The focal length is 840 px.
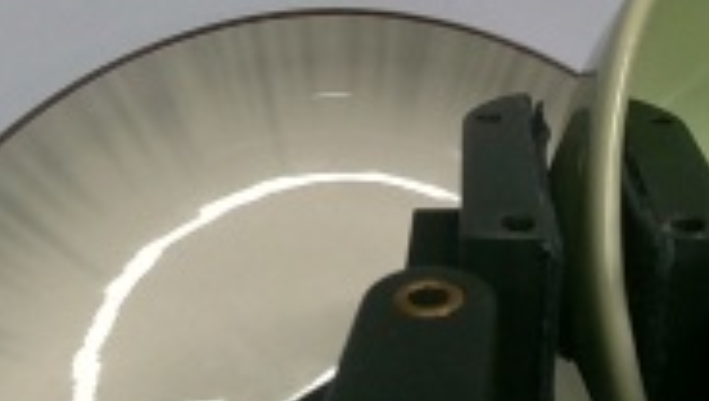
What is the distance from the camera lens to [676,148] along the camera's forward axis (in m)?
0.085

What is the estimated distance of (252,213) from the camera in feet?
0.638

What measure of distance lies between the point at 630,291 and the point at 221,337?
12.0 centimetres

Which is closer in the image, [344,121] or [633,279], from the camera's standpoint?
[633,279]

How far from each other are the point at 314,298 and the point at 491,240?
0.118m

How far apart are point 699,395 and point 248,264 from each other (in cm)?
12.9

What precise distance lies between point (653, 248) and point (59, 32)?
175 mm

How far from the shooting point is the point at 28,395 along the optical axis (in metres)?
0.174

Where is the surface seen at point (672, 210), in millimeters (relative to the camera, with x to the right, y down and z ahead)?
(29, 1, 75)

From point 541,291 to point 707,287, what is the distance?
0.015 metres

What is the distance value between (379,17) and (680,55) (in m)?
0.081

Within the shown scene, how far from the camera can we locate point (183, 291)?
7.39 inches

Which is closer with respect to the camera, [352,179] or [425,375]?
[425,375]

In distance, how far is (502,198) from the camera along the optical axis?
0.270 ft

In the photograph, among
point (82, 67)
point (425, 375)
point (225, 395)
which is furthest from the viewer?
point (82, 67)

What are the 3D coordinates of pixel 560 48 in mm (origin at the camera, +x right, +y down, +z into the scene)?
(58, -43, 228)

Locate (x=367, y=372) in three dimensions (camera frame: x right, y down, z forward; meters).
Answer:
(0.001, 0.013, 0.065)

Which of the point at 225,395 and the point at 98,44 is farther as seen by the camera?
the point at 98,44

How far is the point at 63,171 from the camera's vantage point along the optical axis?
0.584ft

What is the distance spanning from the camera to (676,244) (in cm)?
7.1

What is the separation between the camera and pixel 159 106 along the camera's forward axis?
0.185 m

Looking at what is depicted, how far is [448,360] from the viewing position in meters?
0.065

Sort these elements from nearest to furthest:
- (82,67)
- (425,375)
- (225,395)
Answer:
1. (425,375)
2. (225,395)
3. (82,67)
